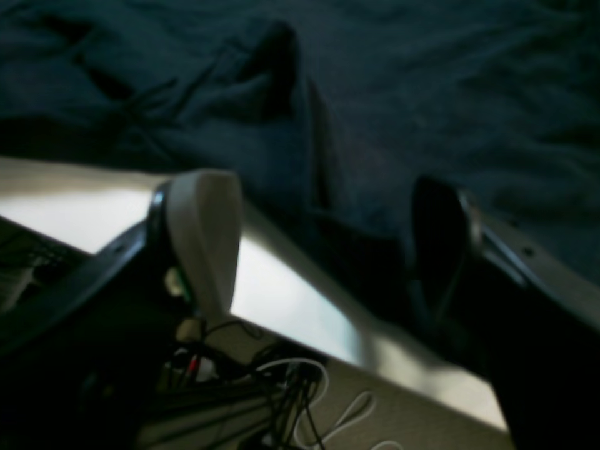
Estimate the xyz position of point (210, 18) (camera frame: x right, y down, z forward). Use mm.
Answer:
(-60, -141, 238)

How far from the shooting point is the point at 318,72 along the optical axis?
203 millimetres

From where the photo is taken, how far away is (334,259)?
5.93 inches

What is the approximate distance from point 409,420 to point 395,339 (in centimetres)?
69.4

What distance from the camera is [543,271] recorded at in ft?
0.202

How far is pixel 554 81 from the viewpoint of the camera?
0.175 meters

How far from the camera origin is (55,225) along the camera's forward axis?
20.2 cm

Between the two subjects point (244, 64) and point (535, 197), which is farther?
point (244, 64)

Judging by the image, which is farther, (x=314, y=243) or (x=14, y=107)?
(x=14, y=107)

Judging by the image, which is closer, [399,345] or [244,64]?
[399,345]

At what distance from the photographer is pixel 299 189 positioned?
0.529 ft

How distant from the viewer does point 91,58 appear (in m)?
0.223

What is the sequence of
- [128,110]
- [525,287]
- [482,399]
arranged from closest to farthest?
[525,287]
[482,399]
[128,110]

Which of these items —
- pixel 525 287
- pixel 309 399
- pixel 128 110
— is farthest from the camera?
pixel 309 399

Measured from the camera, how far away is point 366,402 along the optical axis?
0.730 metres

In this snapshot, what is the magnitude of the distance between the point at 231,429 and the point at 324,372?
0.364 metres

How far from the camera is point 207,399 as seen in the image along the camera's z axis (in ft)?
1.261

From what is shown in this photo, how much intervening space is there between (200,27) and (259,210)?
0.480ft

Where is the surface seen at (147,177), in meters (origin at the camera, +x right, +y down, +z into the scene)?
(-0.086, -0.027, 0.202)

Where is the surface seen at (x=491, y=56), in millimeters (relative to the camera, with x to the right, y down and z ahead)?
(108, -95, 185)

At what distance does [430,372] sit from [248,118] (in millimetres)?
153

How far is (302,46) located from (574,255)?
0.186 meters
